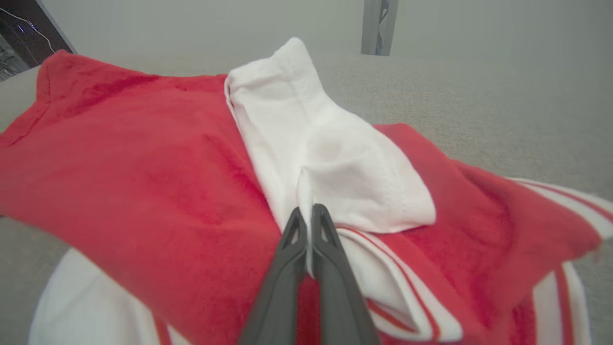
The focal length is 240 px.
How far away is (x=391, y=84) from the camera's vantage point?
0.715 feet

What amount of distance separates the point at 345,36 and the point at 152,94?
1.591 feet

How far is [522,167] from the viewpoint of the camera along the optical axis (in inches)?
5.46

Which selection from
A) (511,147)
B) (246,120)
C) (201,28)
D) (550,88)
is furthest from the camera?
(201,28)

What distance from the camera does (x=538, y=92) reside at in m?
0.202

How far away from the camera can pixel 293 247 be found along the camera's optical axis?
7.9 cm

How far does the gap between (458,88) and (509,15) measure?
40.9 cm

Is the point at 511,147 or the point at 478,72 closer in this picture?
the point at 511,147

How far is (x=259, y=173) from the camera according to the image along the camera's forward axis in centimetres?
11.4

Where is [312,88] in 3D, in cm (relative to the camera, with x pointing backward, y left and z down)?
(-12.9, -0.4, -5.6)

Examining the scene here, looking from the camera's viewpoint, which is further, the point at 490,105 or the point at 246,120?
the point at 490,105

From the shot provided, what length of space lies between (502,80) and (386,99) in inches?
4.95

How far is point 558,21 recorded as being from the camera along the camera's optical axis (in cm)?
40.1

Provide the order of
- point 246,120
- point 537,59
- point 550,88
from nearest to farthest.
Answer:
point 246,120, point 550,88, point 537,59

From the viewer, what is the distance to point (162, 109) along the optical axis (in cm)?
17.6

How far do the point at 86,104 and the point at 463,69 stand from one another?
0.362 metres

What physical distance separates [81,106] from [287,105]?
20.3 centimetres

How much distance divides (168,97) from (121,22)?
2.469 feet

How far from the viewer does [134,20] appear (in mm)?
644

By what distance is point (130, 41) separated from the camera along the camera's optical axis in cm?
70.0

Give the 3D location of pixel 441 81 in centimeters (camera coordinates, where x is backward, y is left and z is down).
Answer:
(-21.9, -12.8, -10.4)

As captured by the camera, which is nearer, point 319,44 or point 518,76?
point 518,76

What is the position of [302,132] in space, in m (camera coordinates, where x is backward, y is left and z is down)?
(-0.124, 0.001, -0.031)
